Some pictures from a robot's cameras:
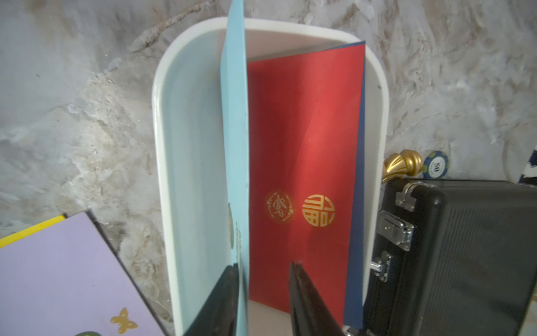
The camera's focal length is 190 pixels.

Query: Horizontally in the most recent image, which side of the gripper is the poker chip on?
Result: right
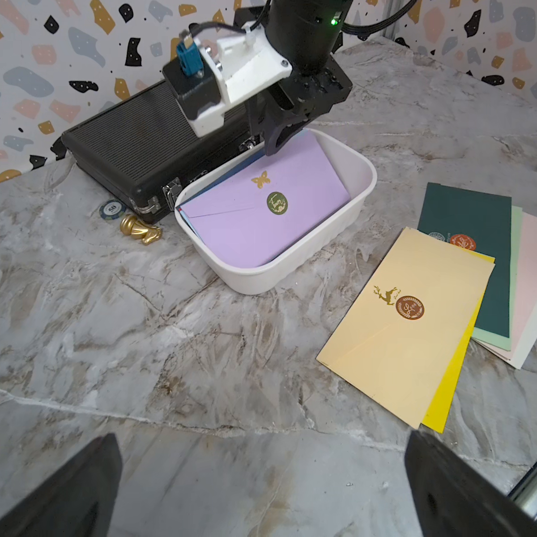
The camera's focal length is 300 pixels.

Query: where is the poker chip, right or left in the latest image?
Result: left
